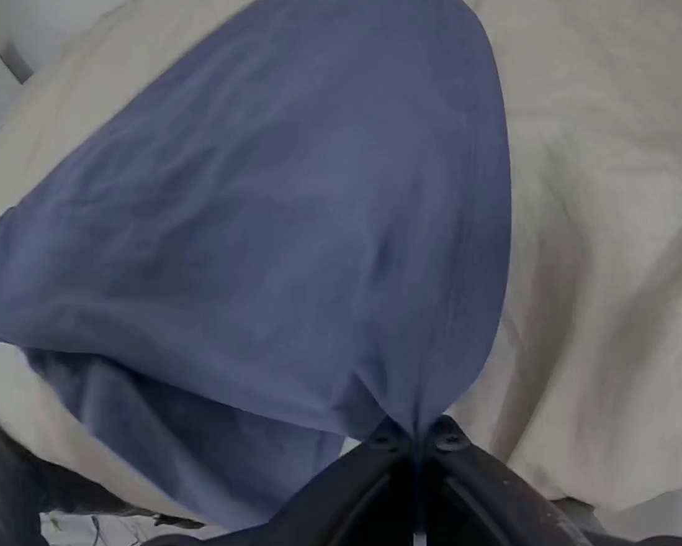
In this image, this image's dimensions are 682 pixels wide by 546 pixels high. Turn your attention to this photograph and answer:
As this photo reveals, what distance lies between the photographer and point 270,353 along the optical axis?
170 millimetres

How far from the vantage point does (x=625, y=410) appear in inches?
4.09

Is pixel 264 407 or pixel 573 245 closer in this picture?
pixel 573 245

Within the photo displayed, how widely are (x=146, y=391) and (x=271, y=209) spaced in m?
0.139

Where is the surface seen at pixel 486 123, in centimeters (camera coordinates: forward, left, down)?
(16.7, -7.5, -8.2)

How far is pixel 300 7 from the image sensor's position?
269 mm

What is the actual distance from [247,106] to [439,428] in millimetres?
233

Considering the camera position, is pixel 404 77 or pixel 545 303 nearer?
pixel 545 303

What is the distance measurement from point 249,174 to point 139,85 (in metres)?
0.269

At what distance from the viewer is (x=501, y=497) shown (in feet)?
0.192

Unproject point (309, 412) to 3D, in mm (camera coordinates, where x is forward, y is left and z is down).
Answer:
(159, 17, 65)

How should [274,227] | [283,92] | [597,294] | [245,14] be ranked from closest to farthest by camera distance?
[597,294]
[274,227]
[283,92]
[245,14]

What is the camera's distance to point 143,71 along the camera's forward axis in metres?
0.351

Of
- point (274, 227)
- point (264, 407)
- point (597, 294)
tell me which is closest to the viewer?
point (597, 294)

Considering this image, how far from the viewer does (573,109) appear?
0.156 meters

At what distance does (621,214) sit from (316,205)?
0.153 metres

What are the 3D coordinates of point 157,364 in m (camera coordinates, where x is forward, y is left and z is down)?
(0.194, 0.112, 0.053)

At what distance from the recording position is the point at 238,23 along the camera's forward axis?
0.294 metres

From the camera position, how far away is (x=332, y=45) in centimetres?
22.8

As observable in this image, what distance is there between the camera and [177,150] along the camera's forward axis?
241mm

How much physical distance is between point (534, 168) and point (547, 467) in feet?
0.467

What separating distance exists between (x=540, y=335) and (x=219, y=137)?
0.230 metres
